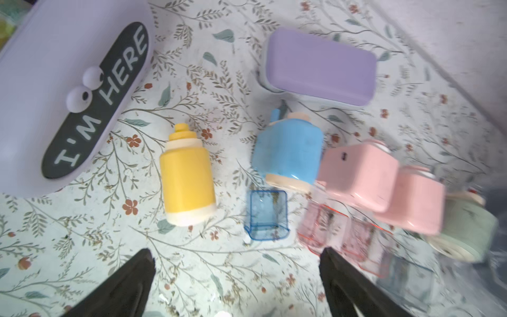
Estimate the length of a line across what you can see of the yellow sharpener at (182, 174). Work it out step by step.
Physical size ≈ 4.4 cm
Edges: (161, 177), (211, 171)
Size in pixels = √((211 − 161)² + (177 − 171)²) = 50 px
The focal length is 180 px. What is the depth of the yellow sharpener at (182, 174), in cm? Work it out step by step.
Depth = focal length × physical size ÷ size in pixels = 180 × 4.4 ÷ 50 = 15.8 cm
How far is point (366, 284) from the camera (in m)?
0.068
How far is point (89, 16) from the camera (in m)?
0.129
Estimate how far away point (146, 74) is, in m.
0.226
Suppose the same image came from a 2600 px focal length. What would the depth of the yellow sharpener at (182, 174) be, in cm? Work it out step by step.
Depth = focal length × physical size ÷ size in pixels = 2600 × 4.4 ÷ 50 = 228.8 cm
